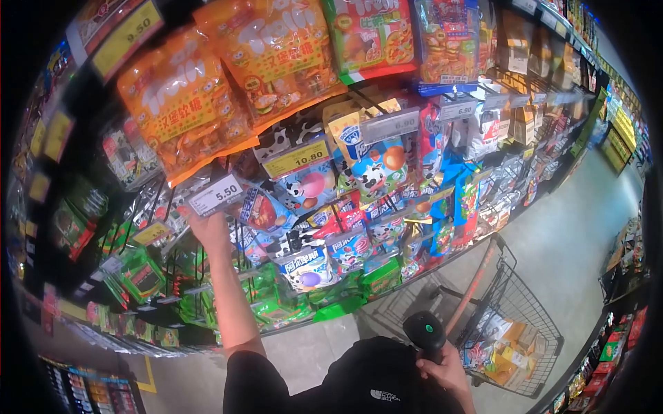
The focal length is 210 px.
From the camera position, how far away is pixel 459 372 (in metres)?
0.257

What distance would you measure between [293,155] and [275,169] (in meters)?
0.034

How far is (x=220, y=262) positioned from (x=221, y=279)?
33 millimetres

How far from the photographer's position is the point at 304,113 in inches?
17.32

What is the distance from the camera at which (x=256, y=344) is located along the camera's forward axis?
37.7 centimetres

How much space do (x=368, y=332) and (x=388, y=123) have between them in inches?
51.27

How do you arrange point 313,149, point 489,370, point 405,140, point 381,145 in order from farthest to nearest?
point 489,370, point 405,140, point 381,145, point 313,149

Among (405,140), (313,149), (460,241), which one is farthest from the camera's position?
(460,241)

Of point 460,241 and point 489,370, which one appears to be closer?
point 489,370

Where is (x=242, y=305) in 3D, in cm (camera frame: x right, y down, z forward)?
(-17.3, 16.6, 36.1)

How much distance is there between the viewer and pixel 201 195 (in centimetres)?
27.7

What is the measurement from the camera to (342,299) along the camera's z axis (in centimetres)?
110.2

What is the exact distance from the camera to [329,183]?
500mm

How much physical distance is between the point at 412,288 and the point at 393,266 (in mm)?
418

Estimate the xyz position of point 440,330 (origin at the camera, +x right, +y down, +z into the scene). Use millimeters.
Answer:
(186, 193, 298)

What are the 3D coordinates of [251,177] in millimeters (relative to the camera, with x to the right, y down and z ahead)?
(-207, -108, 513)

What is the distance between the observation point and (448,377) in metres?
0.256

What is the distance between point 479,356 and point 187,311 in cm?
140.8

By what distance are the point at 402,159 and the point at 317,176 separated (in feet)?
0.646

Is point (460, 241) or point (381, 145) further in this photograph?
point (460, 241)

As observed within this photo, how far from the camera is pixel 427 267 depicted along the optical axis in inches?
47.44

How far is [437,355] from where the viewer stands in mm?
291
